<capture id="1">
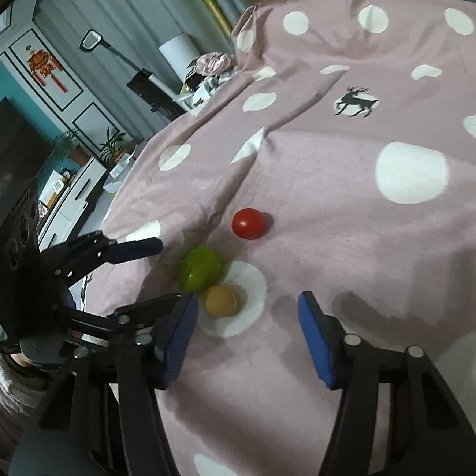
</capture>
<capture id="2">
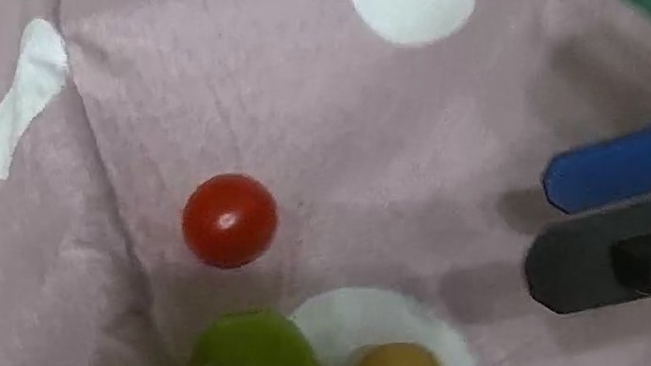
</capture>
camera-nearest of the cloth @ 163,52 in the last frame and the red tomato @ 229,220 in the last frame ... the red tomato
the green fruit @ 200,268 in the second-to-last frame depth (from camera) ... 183 mm
